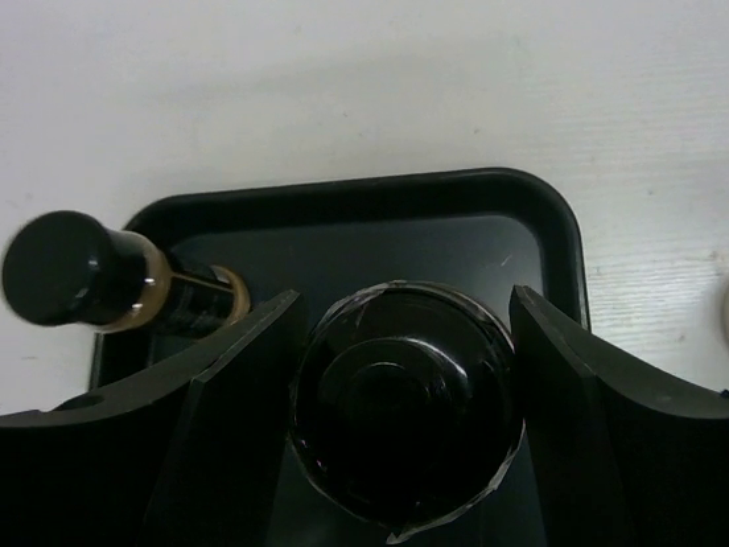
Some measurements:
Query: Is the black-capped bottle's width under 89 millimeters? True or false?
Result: true
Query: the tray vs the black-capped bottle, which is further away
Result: tray
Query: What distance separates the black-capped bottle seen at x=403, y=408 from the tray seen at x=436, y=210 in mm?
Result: 168
